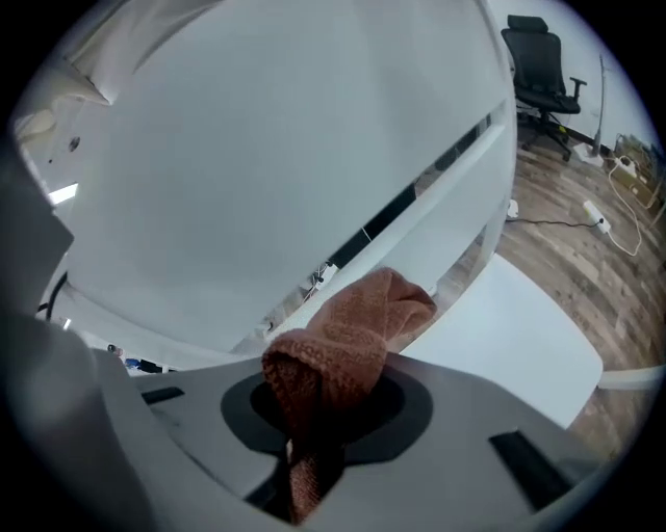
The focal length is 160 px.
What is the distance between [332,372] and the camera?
0.202ft

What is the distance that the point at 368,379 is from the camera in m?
0.064

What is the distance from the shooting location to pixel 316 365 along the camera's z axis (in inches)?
2.40

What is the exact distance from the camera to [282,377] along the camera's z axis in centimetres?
6.2

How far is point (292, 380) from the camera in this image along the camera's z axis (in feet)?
0.208

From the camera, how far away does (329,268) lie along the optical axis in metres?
0.955
